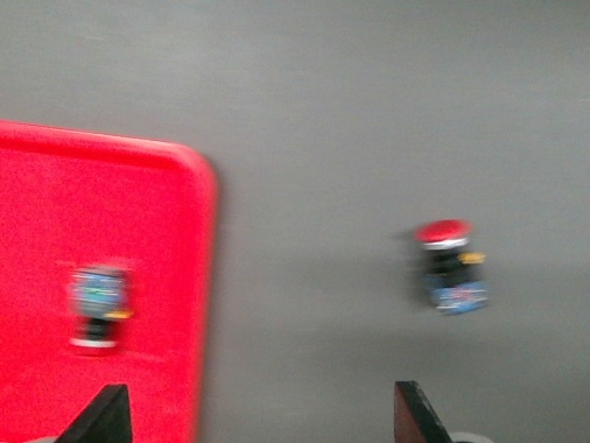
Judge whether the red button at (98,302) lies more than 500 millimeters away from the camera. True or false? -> False.
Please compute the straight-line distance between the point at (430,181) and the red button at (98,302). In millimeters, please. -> About 301 millimeters.
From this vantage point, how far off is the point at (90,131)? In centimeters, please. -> About 38.0 centimeters.
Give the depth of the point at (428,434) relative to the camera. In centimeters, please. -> About 11.4 centimeters.
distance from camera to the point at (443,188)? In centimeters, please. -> About 38.7 centimeters.
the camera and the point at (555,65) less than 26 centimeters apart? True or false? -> False.
